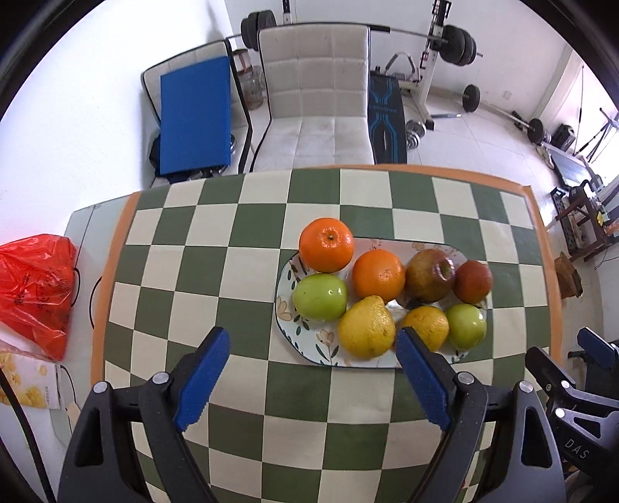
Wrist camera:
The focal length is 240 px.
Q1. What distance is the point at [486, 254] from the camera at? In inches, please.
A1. Depth: 12.0 inches.

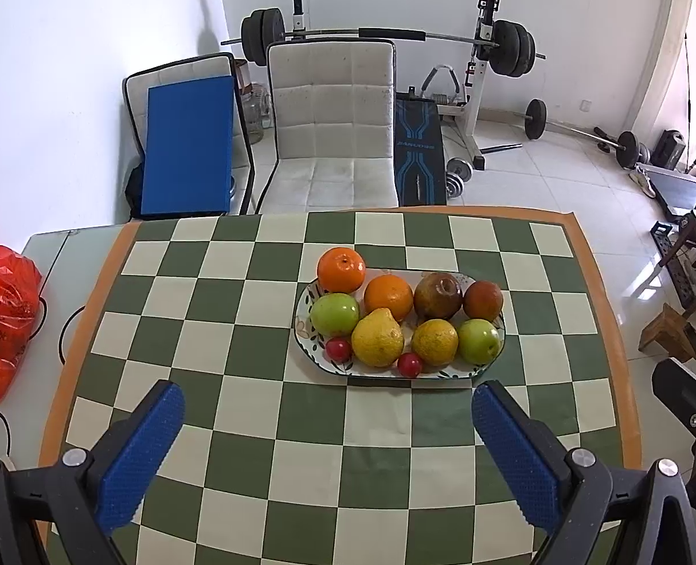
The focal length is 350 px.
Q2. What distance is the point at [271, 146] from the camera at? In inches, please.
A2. Depth: 77.0 inches.

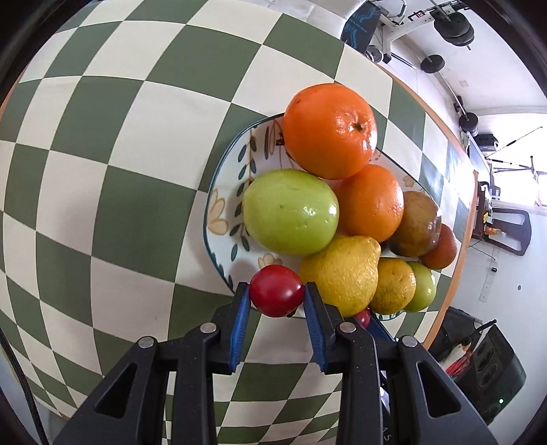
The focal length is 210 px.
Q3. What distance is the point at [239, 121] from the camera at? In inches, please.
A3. Depth: 5.8 inches.

